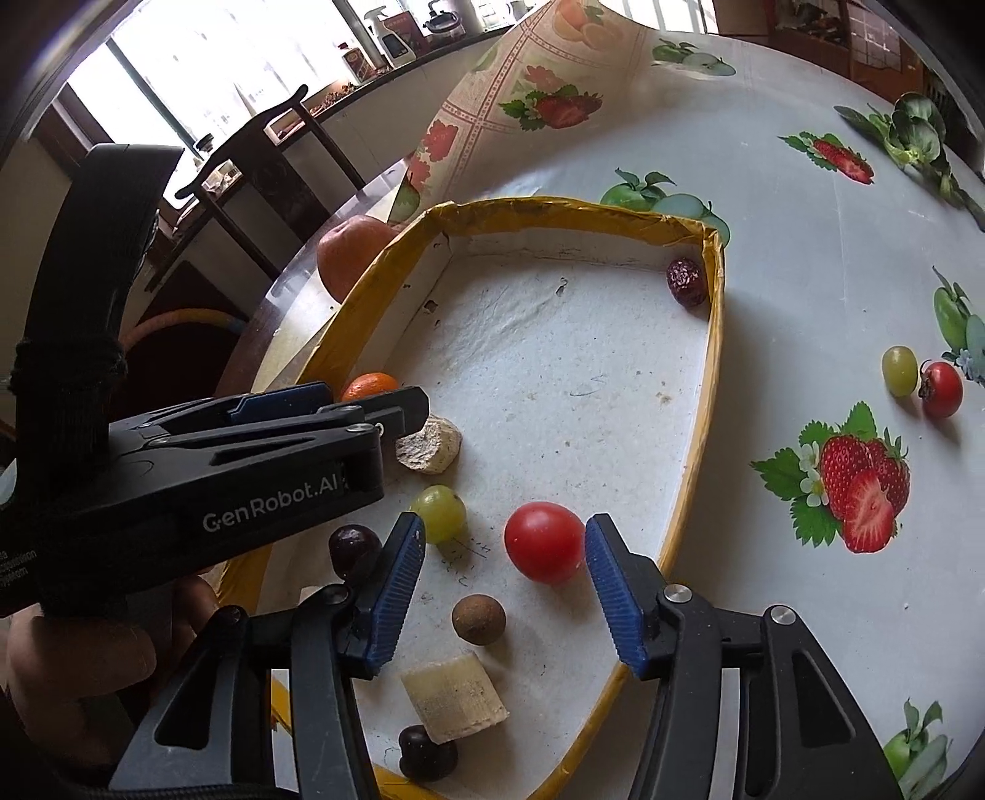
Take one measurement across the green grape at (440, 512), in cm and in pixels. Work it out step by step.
Physical size: about 2.6 cm
Edges: (426, 488), (456, 540)
Size in the image = sqrt((456 - 426)^2 + (540 - 488)^2) = 60 px
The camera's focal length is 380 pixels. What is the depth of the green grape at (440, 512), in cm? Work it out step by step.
Depth = focal length * physical size / size in the image = 380 * 2.6 / 60 = 16.5 cm
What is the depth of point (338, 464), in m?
0.08
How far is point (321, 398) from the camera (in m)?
0.17
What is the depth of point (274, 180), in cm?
73.6
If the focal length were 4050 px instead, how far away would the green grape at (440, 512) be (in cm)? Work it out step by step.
Depth = focal length * physical size / size in the image = 4050 * 2.6 / 60 = 175.5 cm
